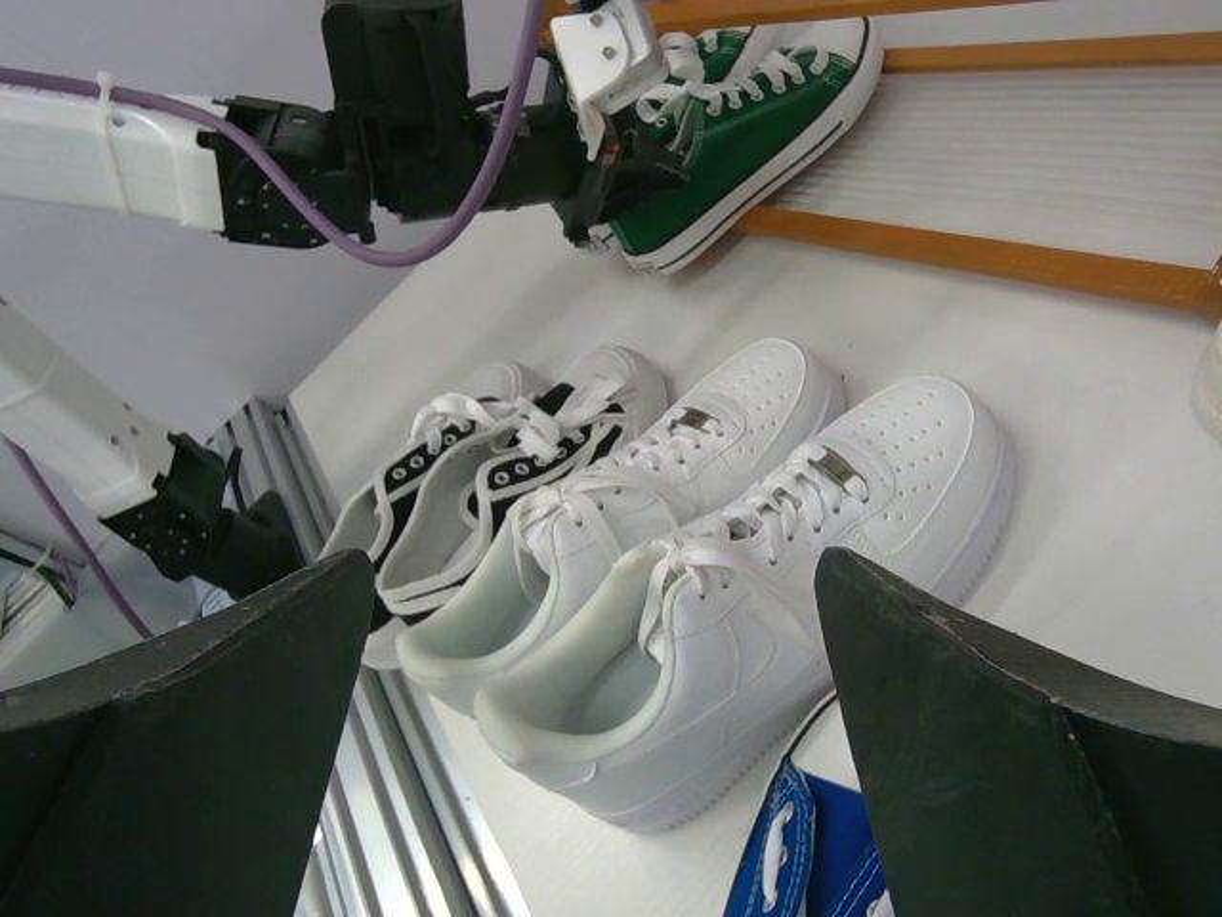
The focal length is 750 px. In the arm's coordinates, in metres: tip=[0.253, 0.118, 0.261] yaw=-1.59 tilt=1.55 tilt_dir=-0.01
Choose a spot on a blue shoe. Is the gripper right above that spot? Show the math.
Blue shoe: at (808, 864)
Going straight down, the gripper lands at: (875, 829)
Gap right in the image ~ -0.020 m
Gap up in the image ~ -0.019 m
Image right, in the arm's axes = (cos(yaw), sin(yaw)) = (cos(-1.59), sin(-1.59)) = (-0.019, -1.000)
Image up, in the arm's axes = (-sin(yaw), cos(yaw)) = (1.000, -0.019)
Move = gap right * image right + gap up * image up = -0.020 * (-0.019, -1.000) + (-0.019) * (1.000, -0.019) = (-0.019, 0.020) m
New position = tip + move = (0.253, 0.118) + (-0.019, 0.020) = (0.234, 0.138) m
Length of the move = sqrt((-0.019)**2 + 0.020**2) = 0.028 m
Lined up (within 0.02 m)? 0.028 >= 0.02, so no
